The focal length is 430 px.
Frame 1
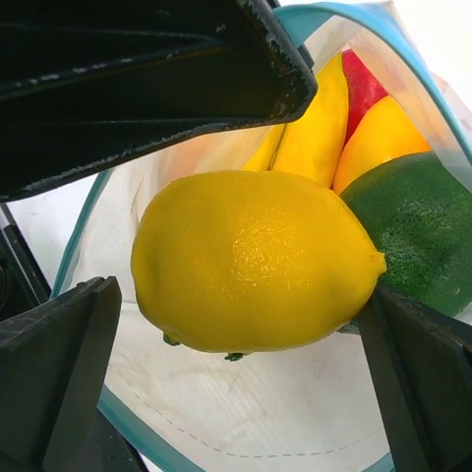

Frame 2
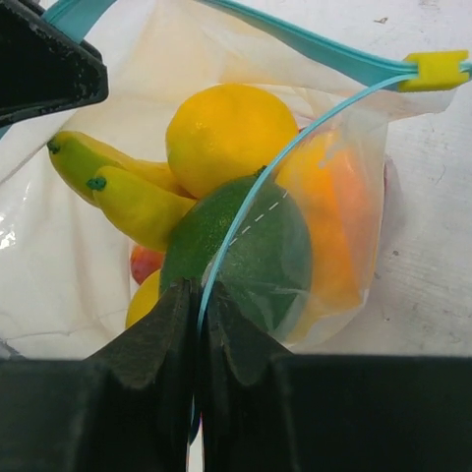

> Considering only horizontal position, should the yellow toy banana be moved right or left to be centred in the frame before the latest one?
left
